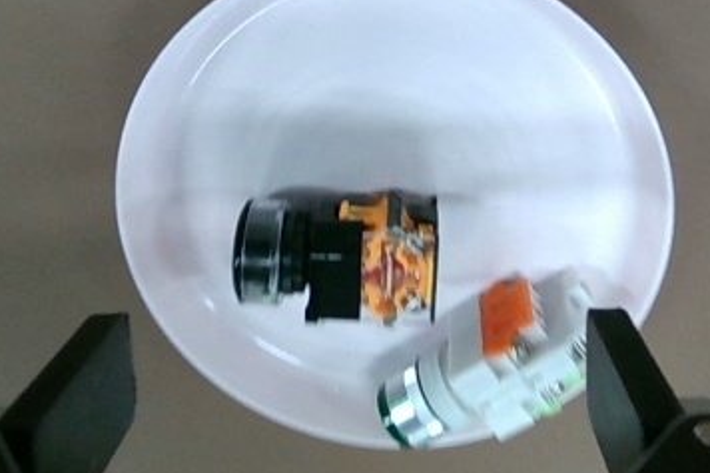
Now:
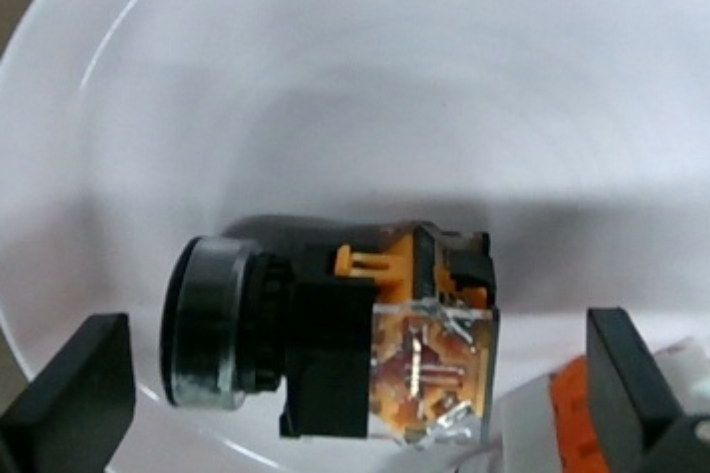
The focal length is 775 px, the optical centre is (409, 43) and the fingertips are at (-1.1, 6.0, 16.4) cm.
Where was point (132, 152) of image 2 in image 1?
[210, 144]
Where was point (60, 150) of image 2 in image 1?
[167, 142]
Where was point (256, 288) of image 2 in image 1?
[290, 228]
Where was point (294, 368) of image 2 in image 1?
[314, 277]
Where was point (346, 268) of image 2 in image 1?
[346, 215]
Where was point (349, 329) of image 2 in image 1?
[348, 252]
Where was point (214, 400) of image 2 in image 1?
[265, 298]
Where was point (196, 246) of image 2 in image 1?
[252, 204]
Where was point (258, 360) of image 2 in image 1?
[292, 272]
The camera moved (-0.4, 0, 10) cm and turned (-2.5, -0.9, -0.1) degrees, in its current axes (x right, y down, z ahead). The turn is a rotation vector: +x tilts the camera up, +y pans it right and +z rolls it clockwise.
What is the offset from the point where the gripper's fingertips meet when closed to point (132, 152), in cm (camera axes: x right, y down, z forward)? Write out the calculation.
In image 1: (210, 144)
Lens distortion: small
With the camera's turn undone = (210, 144) rotated by (2.5, 0.9, 0.1) degrees = (224, 109)
Parallax in x = 224 - 132 = 92 px
Pixels from centre = 224 - 409 = -185 px
Depth = (focal length * move right - pixels from centre * move ahead) / parallax = (775 * (-0.4) - (-185) * 10) / 92 = (-310 - (-1850)) / 92 = 1540 / 92 = 16.7 cm
Right of the camera = (x - centre x) * depth / focal length = (132 - 409) * 16.7 / 775 = -6.0 cm
Down from the camera = (y - centre y) * depth / focal length = (152 - 43) * 16.7 / 775 = 2.3 cm
Offset = (right, down, depth) - fingertips = (-6.0, 2.3, 16.7) - (-1.1, 6.0, 16.4) = (-4.9, -3.7, 0.3) cm
Between the fingers? no
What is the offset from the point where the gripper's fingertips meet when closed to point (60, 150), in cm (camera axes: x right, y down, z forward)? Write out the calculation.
In image 1: (167, 142)
Lens distortion: small
With the camera's turn undone = (167, 142) rotated by (2.5, 0.9, 0.1) degrees = (181, 107)
Parallax in x = 181 - 60 = 121 px
Pixels from centre = 181 - 409 = -228 px
Depth = (focal length * move right - pixels from centre * move ahead) / parallax = (775 * (-0.4) - (-228) * 10) / 121 = (-310 - (-2280)) / 121 = 1970 / 121 = 16.3 cm
Right of the camera = (x - centre x) * depth / focal length = (60 - 409) * 16.3 / 775 = -7.3 cm
Down from the camera = (y - centre y) * depth / focal length = (150 - 43) * 16.3 / 775 = 2.3 cm
Offset = (right, down, depth) - fingertips = (-7.3, 2.3, 16.3) - (-1.1, 6.0, 16.4) = (-6.2, -3.7, -0.1) cm
Between the fingers? no
